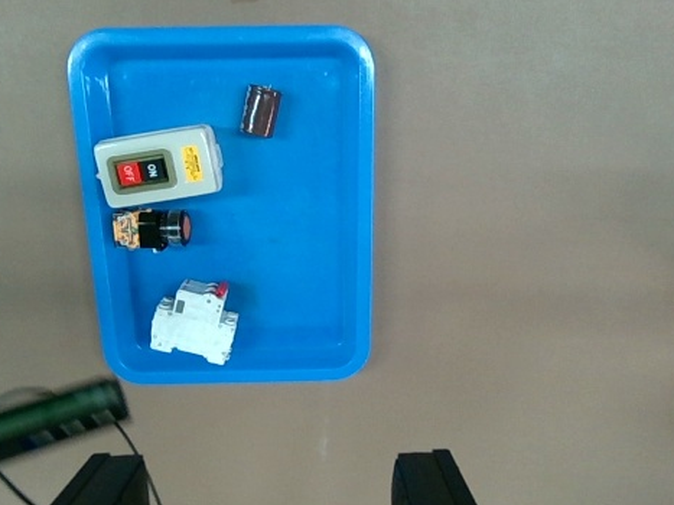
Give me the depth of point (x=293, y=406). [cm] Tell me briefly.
The camera is separated from point (x=293, y=406) by 59.8 centimeters.
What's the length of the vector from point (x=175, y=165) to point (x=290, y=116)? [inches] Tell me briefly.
Point (x=175, y=165) and point (x=290, y=116) sit about 4.6 inches from each other.
